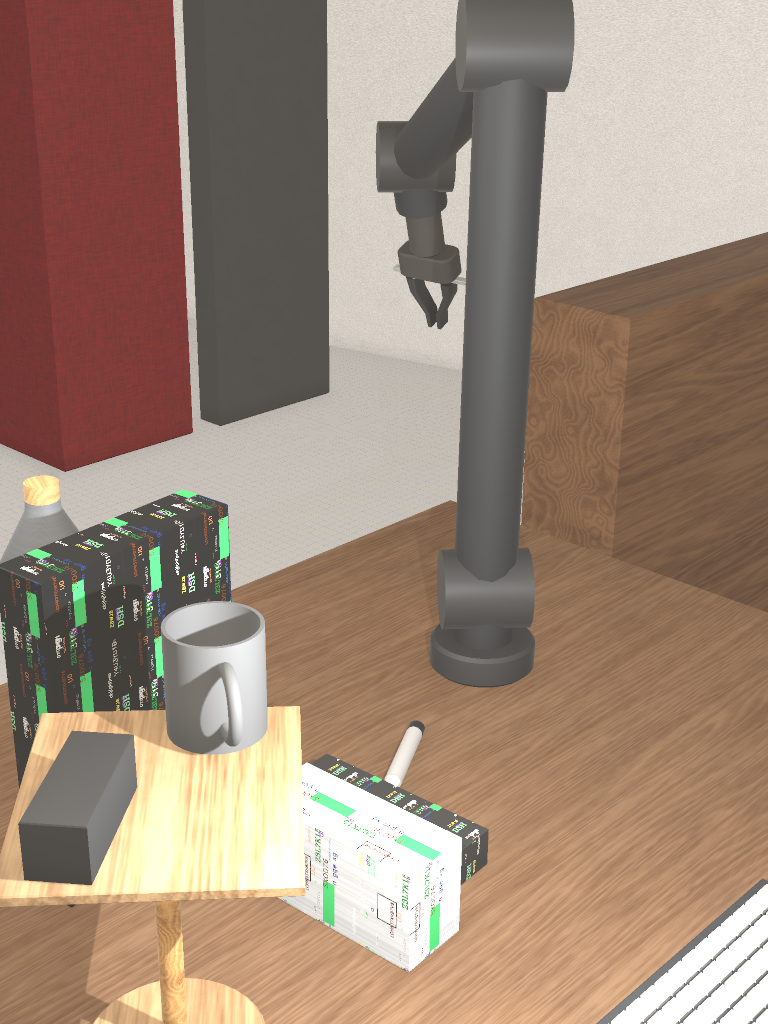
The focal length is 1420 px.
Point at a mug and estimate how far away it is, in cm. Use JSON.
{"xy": [215, 678], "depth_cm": 97.1}
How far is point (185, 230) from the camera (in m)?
5.17
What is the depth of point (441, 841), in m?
1.12
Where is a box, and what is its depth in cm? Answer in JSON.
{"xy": [78, 808], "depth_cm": 86.1}
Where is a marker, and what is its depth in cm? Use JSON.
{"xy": [405, 753], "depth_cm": 137.7}
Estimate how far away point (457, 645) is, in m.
1.54
